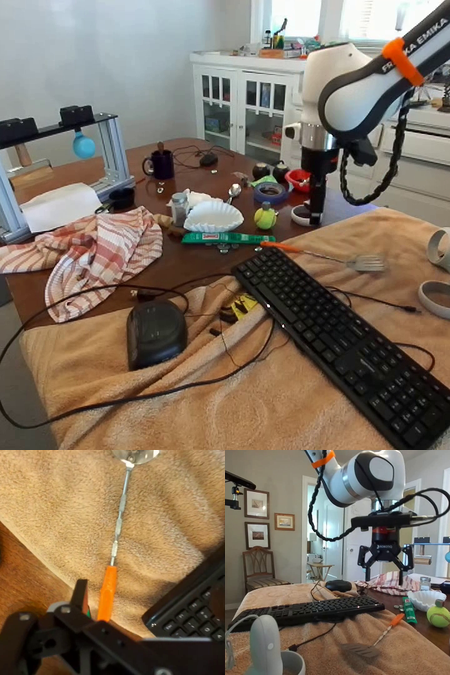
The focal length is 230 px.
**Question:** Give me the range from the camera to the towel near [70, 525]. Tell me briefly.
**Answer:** It's roughly 273 millimetres from the lens.

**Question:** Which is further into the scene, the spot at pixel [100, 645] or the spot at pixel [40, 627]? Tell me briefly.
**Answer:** The spot at pixel [40, 627] is more distant.

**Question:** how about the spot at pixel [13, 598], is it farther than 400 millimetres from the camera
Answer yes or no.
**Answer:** No

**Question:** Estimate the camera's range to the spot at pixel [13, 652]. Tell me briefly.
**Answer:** I'd estimate 84 millimetres.

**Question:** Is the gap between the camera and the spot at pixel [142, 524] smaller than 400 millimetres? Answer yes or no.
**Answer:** Yes

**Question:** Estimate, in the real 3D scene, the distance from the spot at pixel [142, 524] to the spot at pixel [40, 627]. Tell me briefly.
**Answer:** It comes to 193 millimetres.

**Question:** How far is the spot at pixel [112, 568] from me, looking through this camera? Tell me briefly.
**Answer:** Around 285 millimetres.

